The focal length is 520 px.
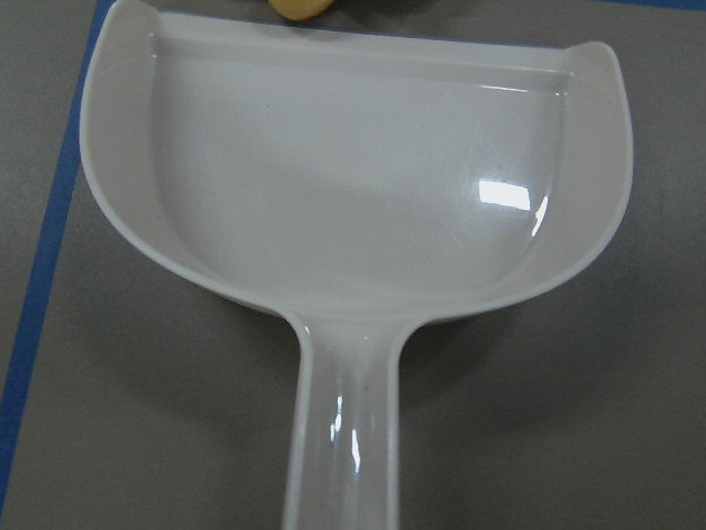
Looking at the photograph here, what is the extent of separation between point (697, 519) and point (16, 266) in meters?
0.31

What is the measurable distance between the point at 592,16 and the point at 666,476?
0.765 feet

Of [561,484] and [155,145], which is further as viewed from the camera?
[155,145]

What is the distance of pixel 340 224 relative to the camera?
23.8 centimetres

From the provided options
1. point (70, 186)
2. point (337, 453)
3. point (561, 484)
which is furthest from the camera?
point (70, 186)

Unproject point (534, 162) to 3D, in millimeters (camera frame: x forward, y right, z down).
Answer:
(253, 88, -50)

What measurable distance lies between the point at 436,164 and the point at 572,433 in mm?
134

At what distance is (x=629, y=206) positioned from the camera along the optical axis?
251 mm

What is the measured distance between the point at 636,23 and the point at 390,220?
182mm

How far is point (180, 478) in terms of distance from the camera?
0.21 m

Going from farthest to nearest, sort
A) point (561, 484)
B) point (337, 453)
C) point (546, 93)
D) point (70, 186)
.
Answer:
point (546, 93)
point (70, 186)
point (561, 484)
point (337, 453)

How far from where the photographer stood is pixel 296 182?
0.799 ft

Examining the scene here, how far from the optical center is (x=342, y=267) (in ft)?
0.76

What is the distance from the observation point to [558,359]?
22.8cm

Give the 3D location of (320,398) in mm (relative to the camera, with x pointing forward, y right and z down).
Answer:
(175, -11, 45)

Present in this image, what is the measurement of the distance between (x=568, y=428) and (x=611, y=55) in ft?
0.59

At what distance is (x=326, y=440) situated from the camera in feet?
0.56

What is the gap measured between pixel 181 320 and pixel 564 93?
215 mm

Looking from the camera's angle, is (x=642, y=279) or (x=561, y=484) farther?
(x=642, y=279)

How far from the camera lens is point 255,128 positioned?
251 millimetres

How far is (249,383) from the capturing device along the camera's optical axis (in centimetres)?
21.8

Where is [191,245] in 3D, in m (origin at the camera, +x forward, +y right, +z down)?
(0.230, -0.071, -0.009)

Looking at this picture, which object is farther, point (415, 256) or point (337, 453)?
point (415, 256)
